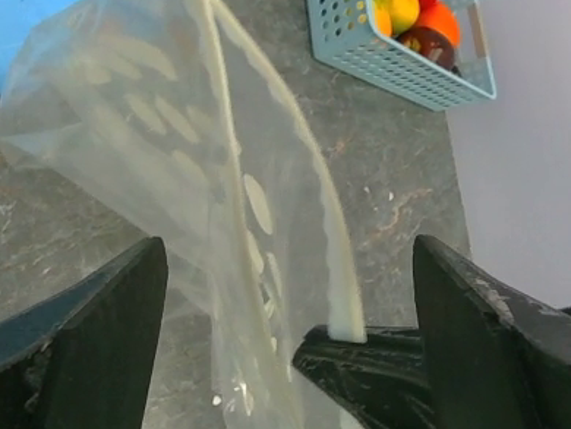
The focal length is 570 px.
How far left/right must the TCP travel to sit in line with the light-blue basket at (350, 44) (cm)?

Roughly 5.9 cm to the right for the light-blue basket at (350, 44).

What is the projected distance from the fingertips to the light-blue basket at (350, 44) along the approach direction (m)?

The light-blue basket at (350, 44): 0.381 m.

